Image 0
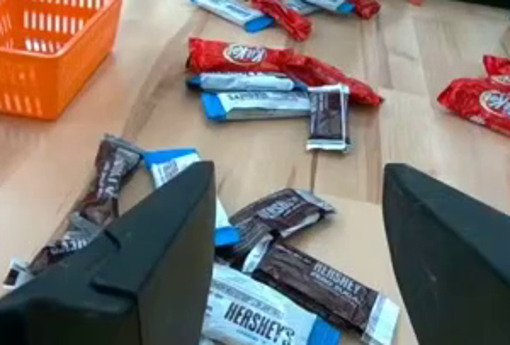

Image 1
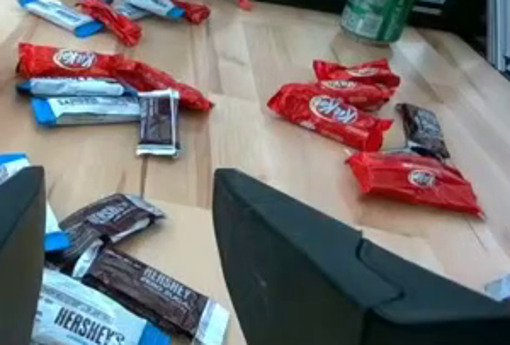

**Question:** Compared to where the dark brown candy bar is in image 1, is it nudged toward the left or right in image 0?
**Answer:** right

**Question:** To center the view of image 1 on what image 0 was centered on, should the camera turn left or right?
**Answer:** left

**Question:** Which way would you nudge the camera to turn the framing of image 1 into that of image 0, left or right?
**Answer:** left

